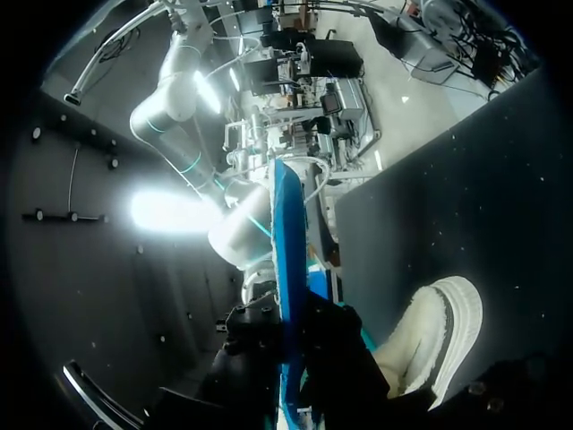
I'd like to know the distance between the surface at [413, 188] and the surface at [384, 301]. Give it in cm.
approximately 26.9 centimeters
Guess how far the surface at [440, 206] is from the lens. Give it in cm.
approximately 15.9 centimeters
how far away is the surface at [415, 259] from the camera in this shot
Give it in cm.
approximately 22.3 centimeters
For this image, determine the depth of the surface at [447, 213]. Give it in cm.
approximately 14.8 centimeters
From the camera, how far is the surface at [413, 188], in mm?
approximately 213 millimeters
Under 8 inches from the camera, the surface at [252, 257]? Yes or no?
no
